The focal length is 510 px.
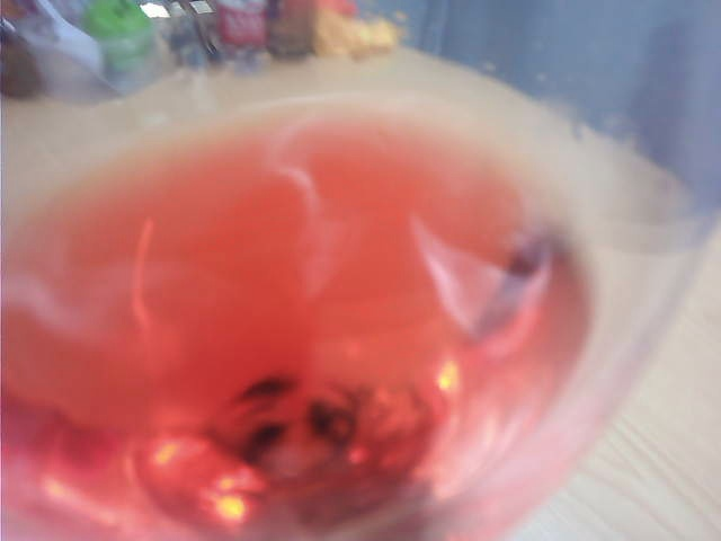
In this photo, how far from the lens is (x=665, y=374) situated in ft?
1.106

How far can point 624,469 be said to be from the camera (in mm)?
280

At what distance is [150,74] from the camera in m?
0.674

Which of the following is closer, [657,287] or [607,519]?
[607,519]

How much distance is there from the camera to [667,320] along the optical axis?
38.0 centimetres

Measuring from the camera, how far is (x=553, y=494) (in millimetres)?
265

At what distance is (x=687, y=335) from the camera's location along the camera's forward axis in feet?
1.210

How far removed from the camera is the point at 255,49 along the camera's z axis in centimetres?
74.3

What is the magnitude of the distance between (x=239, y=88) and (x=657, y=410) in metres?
0.629

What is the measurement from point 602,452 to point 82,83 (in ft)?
2.215

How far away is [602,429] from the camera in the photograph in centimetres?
29.9

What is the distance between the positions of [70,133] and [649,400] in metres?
0.608

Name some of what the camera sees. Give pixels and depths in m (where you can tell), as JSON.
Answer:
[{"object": "pale wood bench", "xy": [642, 462], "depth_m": 0.284}, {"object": "goblet", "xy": [305, 327]}]

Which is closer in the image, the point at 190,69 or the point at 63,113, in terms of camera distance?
the point at 63,113

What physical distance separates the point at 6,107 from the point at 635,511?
0.725 metres

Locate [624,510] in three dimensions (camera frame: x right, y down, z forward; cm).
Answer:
(13.1, 12.2, 26.1)

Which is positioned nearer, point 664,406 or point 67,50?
point 664,406

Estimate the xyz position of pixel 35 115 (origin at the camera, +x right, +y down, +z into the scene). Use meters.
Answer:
(-0.384, -0.177, 0.595)
